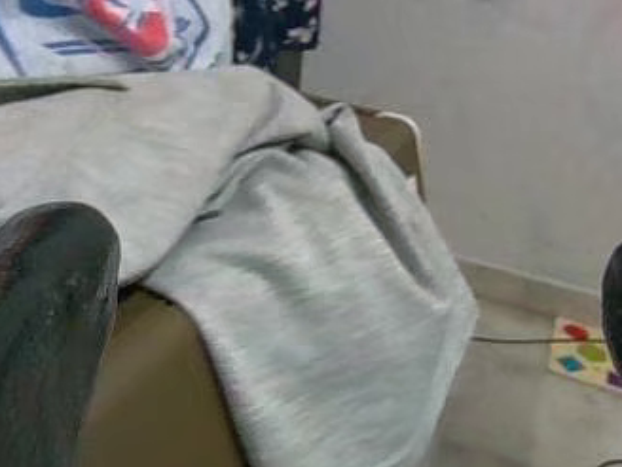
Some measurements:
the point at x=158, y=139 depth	0.295 m
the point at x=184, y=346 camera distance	0.267 m
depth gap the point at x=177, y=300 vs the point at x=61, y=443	0.188 m
